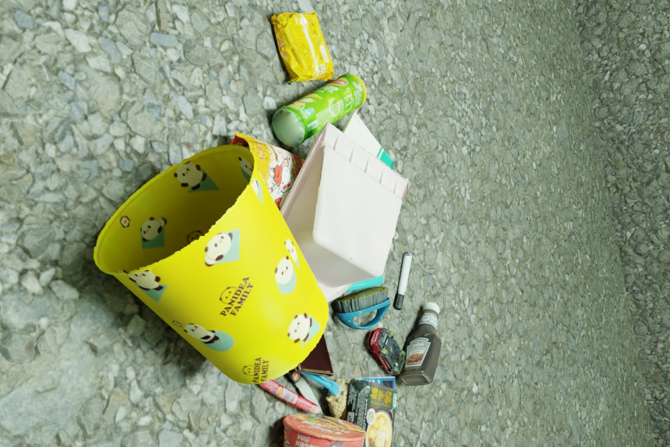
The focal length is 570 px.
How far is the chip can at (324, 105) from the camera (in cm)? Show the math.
Opposite edges: (275, 135), (363, 82)
Physical span parallel to the image plane ≈ 18.8 cm
Span in the image = sqrt((363 - 275)^2 + (135 - 82)^2) = 103 px
Distance = focal length * physical span / span in the image = 570 * 18.8 / 103 = 104.0 cm
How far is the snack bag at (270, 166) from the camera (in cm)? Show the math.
Opposite edges: (230, 142), (296, 176)
Physical span parallel to the image plane ≈ 12.4 cm
Span in the image = sqrt((296 - 230)^2 + (176 - 142)^2) = 74 px
Distance = focal length * physical span / span in the image = 570 * 12.4 / 74 = 95.5 cm
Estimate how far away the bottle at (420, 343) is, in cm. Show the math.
Opposite edges: (432, 302), (414, 385)
Physical span parallel to the image plane ≈ 18.2 cm
Span in the image = sqrt((432 - 414)^2 + (385 - 302)^2) = 85 px
Distance = focal length * physical span / span in the image = 570 * 18.2 / 85 = 122.0 cm
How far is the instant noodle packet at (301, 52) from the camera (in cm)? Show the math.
Opposite edges: (292, 12), (312, 80)
Physical span parallel to the image plane ≈ 12.9 cm
Span in the image = sqrt((312 - 292)^2 + (80 - 12)^2) = 71 px
Distance = focal length * physical span / span in the image = 570 * 12.9 / 71 = 103.6 cm
